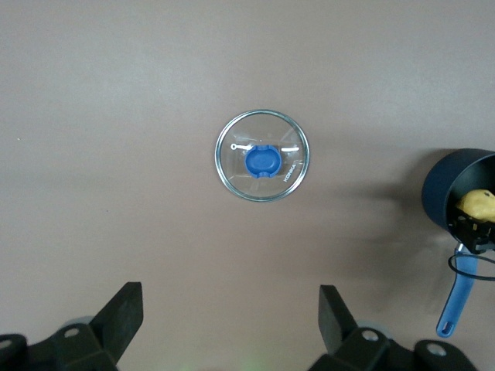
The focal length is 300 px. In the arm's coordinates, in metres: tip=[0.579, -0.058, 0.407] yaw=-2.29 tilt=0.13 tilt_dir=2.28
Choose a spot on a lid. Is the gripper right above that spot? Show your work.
Lid: pixel (263, 156)
Spot straight below the gripper: (248, 174)
Offset right in the image ~ 0.027 m
Offset up in the image ~ 0.041 m
Image right, in the arm's axes = (cos(yaw), sin(yaw)) = (cos(-2.29), sin(-2.29)) = (-0.659, -0.752)
Image up, in the arm's axes = (-sin(yaw), cos(yaw)) = (0.752, -0.659)
Move = offset right * image right + offset up * image up = 0.027 * (-0.659, -0.752) + 0.041 * (0.752, -0.659) = (0.013, -0.047) m
Target = tip + move = (0.579, -0.058) + (0.013, -0.047) = (0.592, -0.105) m
Distance to move = sqrt(0.013**2 + (-0.047)**2) = 0.049 m
Lined up (within 0.02 m)? 0.049 >= 0.02, so no
